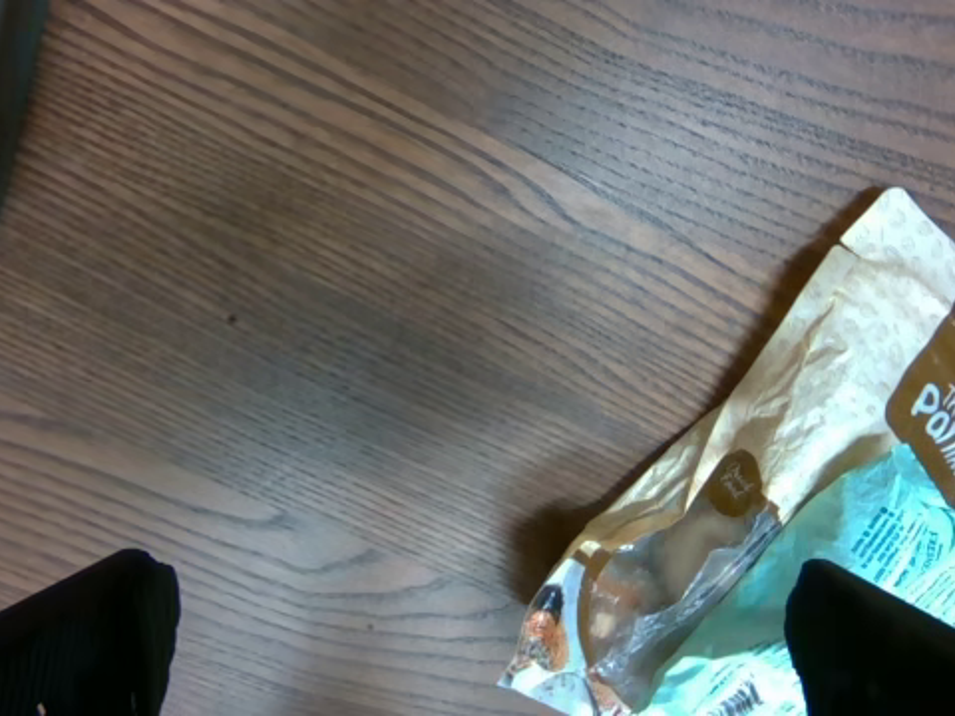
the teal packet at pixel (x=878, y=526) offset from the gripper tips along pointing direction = 8.5 cm.
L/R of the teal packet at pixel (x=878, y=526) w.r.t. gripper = Right.
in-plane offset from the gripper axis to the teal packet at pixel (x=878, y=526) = Right: 12.6 cm; down: 6.1 cm.
